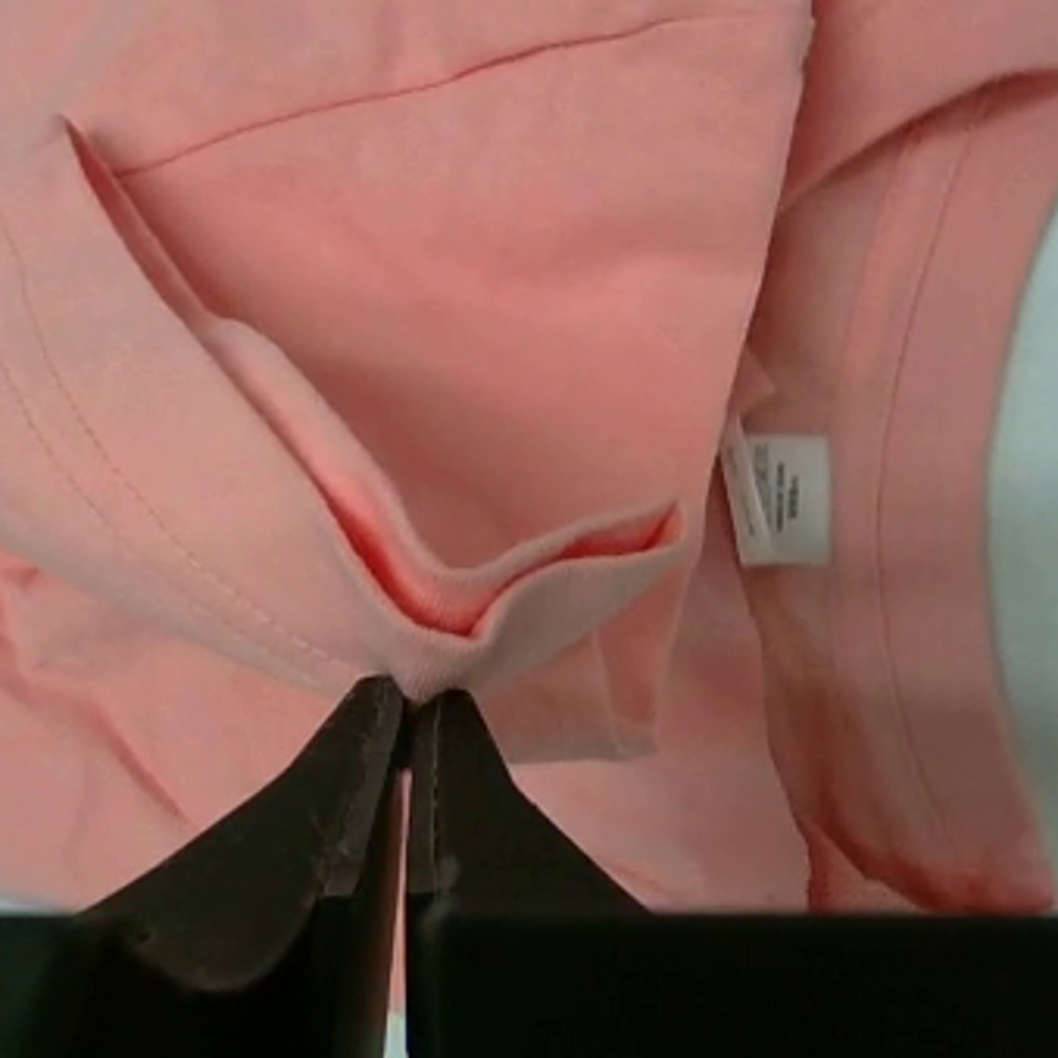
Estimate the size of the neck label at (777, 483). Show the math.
Actual span: about 2.5 cm
Opposite edges: (777, 435), (777, 563)
Apparent span = 563 - 435 = 128 px
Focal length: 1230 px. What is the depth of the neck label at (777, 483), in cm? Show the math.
Depth = focal length * actual span / apparent span = 1230 * 2.5 / 128 = 24.0 cm
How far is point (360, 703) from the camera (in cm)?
13.3
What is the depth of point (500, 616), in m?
0.15
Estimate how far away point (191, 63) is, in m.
0.24
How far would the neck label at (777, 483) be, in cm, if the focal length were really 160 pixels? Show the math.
Depth = focal length * actual span / apparent span = 160 * 2.5 / 128 = 3.1 cm
